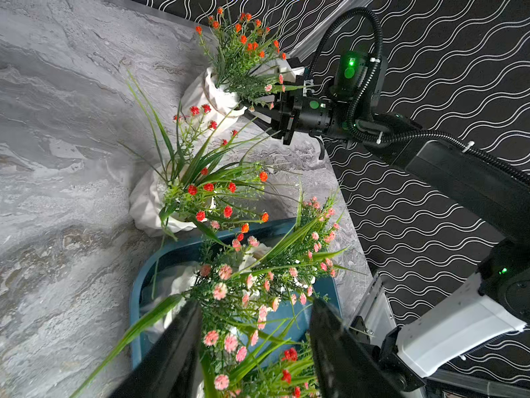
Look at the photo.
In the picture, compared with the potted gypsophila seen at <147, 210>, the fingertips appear lower.
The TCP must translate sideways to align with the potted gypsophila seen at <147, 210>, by 0.125m to the left.
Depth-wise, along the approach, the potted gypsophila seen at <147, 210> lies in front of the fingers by 0.153m.
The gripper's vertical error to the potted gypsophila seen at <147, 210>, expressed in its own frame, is 0.045m down.
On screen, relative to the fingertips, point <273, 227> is higher.
